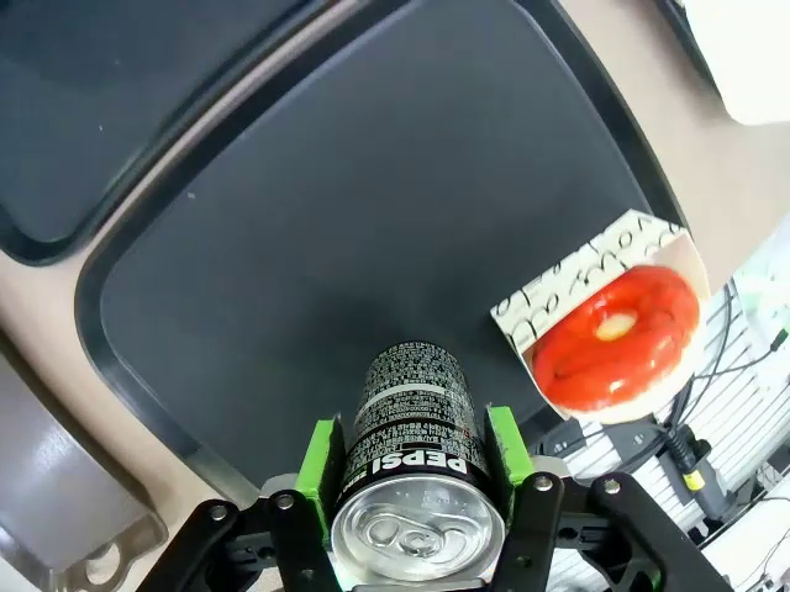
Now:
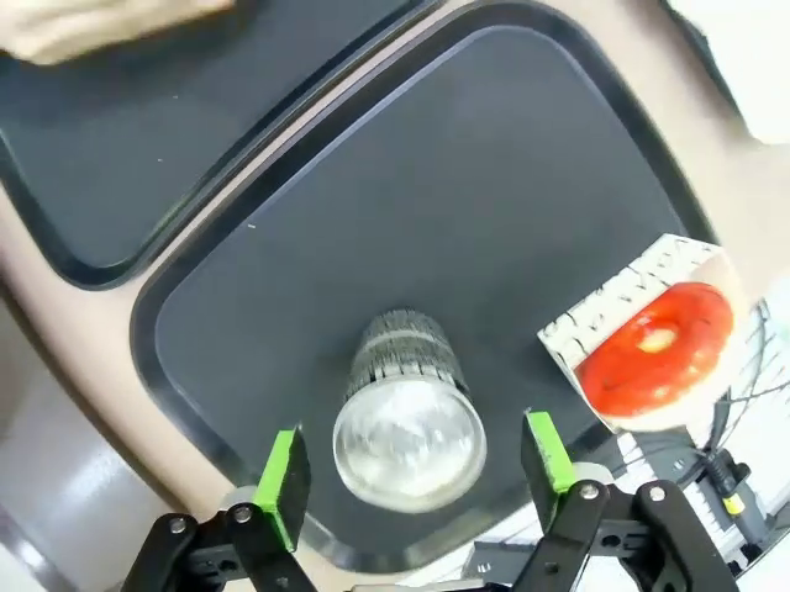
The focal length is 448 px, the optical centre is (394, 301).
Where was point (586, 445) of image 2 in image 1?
[542, 426]
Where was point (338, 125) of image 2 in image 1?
[281, 90]
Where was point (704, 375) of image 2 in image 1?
[665, 371]
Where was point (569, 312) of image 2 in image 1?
[524, 290]
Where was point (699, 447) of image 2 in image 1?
[659, 422]
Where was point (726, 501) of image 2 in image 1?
[686, 477]
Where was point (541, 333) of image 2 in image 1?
[494, 311]
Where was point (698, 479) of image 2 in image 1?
[658, 453]
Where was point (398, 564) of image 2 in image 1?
hidden
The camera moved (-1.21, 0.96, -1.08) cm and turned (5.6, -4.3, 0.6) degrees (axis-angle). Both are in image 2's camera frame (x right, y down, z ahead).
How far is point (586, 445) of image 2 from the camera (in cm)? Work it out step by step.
Match in image 1: (542, 426)
Lens distortion: too large to triangulate
Estimated depth ≈ 26.6 cm
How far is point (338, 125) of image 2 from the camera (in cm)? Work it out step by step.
Match in image 1: (281, 90)
Lens distortion: too large to triangulate
Estimated depth ≈ 22.6 cm
